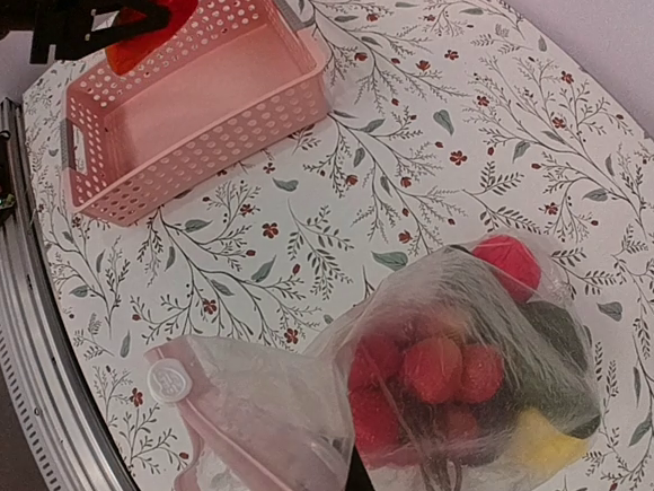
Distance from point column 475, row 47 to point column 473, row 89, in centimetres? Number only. 7
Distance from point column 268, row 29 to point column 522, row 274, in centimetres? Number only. 42
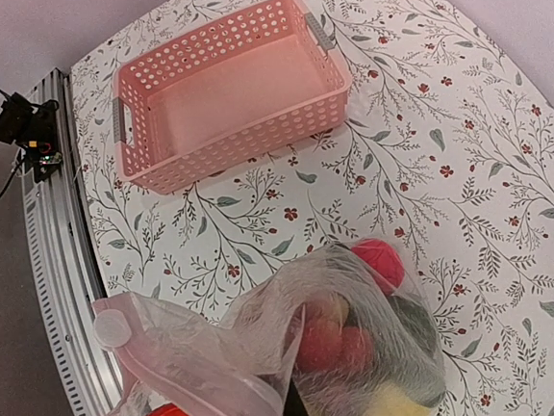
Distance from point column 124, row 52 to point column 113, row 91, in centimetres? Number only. 23
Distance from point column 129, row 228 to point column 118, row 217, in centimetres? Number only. 3
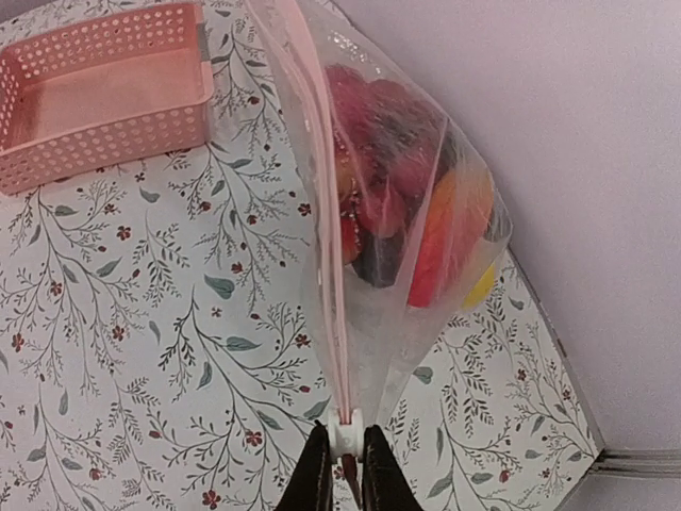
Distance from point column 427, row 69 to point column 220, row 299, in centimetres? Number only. 42
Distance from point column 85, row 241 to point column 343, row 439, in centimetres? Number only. 36
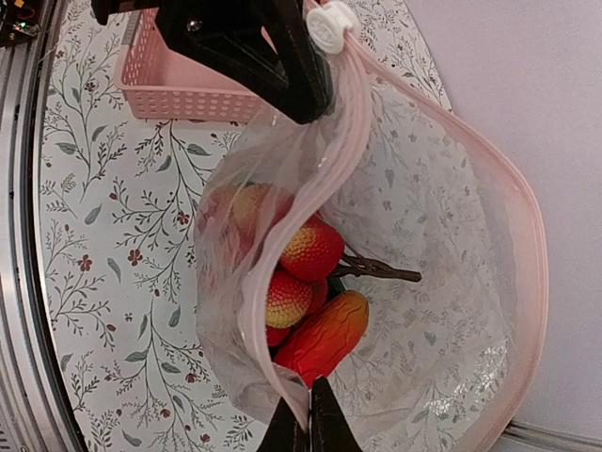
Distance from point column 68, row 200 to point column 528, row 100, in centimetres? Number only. 70
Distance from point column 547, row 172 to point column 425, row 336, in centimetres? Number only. 34
